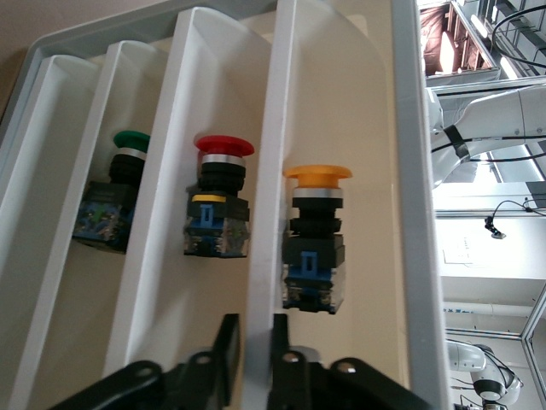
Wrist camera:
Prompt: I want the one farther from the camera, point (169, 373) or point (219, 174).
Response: point (219, 174)

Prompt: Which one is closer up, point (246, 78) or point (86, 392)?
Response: point (86, 392)

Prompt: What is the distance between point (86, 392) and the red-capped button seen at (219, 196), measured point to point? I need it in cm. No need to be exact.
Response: 12 cm

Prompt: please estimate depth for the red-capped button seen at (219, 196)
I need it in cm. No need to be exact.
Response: 20 cm

